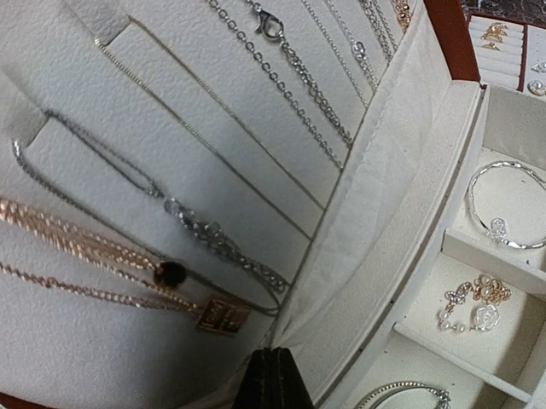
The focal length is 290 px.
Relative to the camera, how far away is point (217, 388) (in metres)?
0.10

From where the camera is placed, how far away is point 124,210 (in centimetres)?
6.9

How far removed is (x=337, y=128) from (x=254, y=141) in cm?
3.8

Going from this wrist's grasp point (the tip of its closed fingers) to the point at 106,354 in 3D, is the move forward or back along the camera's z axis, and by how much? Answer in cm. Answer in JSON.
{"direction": "back", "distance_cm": 2.1}

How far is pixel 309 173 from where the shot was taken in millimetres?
102

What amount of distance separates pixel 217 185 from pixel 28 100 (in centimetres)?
5.6

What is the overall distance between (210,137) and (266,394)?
0.07 metres

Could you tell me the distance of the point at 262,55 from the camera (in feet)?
0.26

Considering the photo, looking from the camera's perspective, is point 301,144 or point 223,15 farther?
point 301,144

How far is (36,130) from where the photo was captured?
0.170 feet

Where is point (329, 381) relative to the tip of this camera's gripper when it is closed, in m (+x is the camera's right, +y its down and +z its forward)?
(0.023, 0.016, 0.008)

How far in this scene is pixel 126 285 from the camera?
0.07 m

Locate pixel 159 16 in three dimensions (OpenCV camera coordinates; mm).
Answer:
(-27, -47, 59)

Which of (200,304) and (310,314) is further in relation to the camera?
(310,314)

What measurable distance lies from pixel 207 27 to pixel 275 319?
0.334 ft

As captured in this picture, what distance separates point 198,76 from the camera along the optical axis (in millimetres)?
70

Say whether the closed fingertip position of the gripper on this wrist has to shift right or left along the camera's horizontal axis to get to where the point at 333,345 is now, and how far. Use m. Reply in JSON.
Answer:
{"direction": "right", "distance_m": 0.025}

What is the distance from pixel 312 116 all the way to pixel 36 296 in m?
0.10

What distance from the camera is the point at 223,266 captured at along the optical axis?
0.294 ft

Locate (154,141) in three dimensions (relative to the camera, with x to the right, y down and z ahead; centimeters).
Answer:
(-2.8, -1.6, 6.9)

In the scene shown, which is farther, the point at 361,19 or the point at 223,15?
the point at 361,19

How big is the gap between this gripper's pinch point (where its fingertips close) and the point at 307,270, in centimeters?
3.8

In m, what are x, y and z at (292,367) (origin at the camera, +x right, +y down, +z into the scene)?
(0.008, 0.047, 0.076)

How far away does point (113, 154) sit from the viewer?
6.4cm
